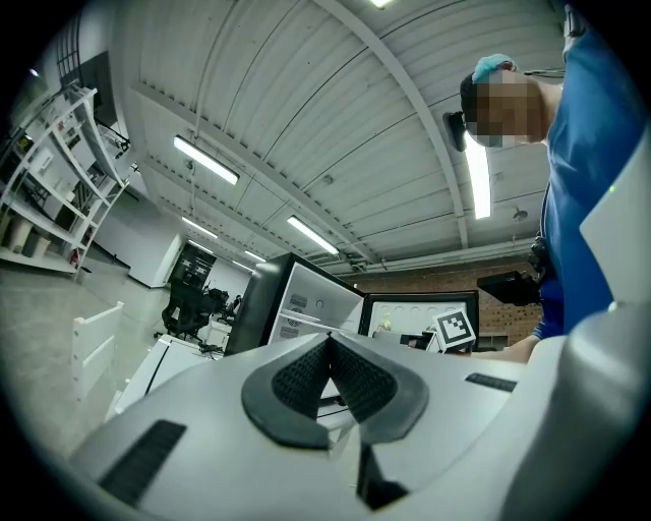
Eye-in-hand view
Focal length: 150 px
Prompt: Give the 3D distance separating the spot at pixel (304, 190) and the spot at pixel (463, 267). Answer in metres. Number only.
Response: 3.13

Prompt: How far is the spot at pixel (410, 295) to the spot at pixel (278, 123) (metres)? Number only.
Response: 2.12

Prompt: Estimate, in the real 3D scene, the distance from the spot at pixel (367, 262) to the spot at pixel (457, 239). Answer in metres. Number only.
Response: 1.92

Prompt: what is distance of the spot at pixel (463, 267) to the camera
Answer in metres. Number only.
Response: 2.29

Prompt: At what distance from the camera does the spot at pixel (457, 239) appear (metres)? Number only.
Response: 2.33

Prompt: Estimate how far from the lens the spot at pixel (410, 295) is. Answer in metres. Number only.
Response: 0.52

